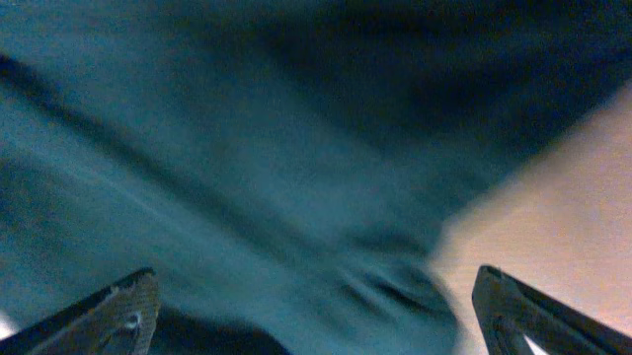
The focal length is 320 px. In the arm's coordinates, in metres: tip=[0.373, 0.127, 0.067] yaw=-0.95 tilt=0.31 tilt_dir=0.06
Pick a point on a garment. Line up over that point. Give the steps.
Garment: at (253, 142)
Spot straight below the gripper: (289, 216)
Gap right in the image ≈ -0.017 m
Gap up in the image ≈ 0.039 m
Image right, in the arm's axes = (cos(yaw), sin(yaw)) = (cos(-0.95), sin(-0.95)) = (0.582, -0.813)
Image up, in the arm's axes = (-sin(yaw), cos(yaw)) = (0.813, 0.582)
Move = gap right × image right + gap up × image up = -0.017 × (0.582, -0.813) + 0.039 × (0.813, 0.582) = (0.022, 0.037) m
Target = tip + move = (0.373, 0.127) + (0.022, 0.037) = (0.395, 0.164) m
Length of the move = √(0.022² + 0.037²) = 0.043 m
Lined up before the move (within 0.02 m)? 0.043 ≥ 0.02, so no
